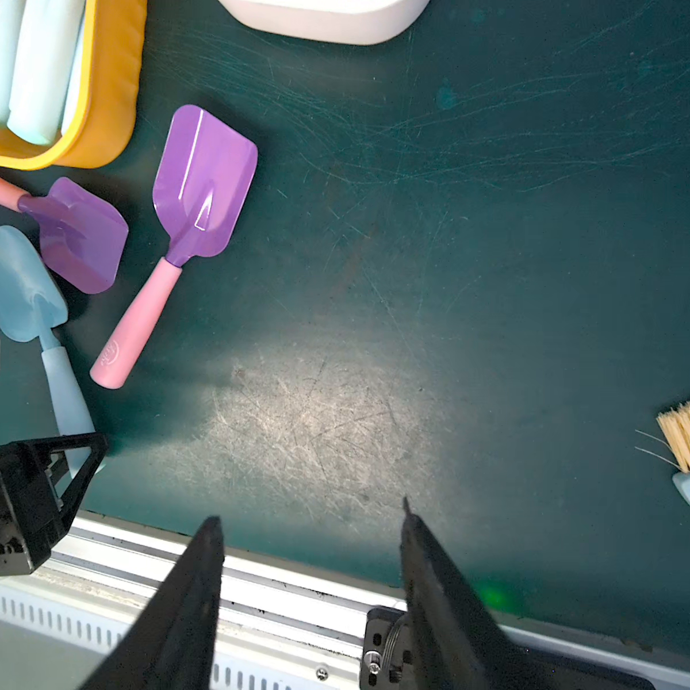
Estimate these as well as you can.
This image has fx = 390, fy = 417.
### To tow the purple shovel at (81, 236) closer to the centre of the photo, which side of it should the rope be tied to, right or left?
right

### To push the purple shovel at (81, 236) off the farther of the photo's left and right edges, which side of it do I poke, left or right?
left

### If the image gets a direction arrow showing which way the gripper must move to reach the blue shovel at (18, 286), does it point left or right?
left

